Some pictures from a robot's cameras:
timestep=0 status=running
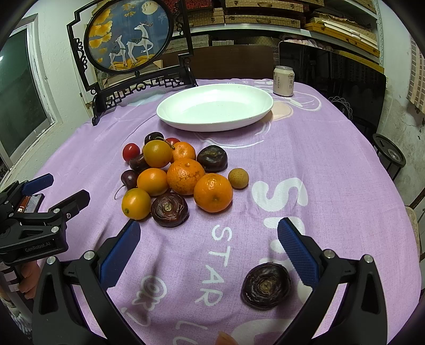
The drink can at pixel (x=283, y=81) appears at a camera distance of 381mm.
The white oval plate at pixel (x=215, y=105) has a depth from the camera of 371mm.
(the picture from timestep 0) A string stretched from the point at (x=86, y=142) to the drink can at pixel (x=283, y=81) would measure 582mm.
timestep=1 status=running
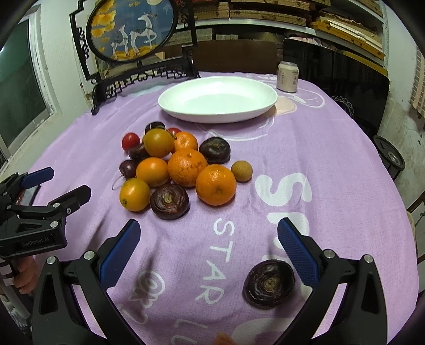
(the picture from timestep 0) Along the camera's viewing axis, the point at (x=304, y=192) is 173mm out.
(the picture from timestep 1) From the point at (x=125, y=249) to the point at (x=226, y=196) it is 102mm.
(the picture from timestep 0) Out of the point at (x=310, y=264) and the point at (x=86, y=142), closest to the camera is the point at (x=310, y=264).
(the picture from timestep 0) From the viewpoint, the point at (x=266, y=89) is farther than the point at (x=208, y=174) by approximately 297mm.
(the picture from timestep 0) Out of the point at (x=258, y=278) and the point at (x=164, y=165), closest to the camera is the point at (x=258, y=278).
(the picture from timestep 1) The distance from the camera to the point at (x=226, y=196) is 155mm.
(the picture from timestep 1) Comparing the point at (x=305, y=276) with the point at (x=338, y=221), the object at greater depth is the point at (x=338, y=221).
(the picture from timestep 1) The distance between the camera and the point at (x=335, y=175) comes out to 178mm.
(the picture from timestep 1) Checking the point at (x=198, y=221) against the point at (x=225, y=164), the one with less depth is the point at (x=198, y=221).
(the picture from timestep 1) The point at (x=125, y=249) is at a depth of 83mm.
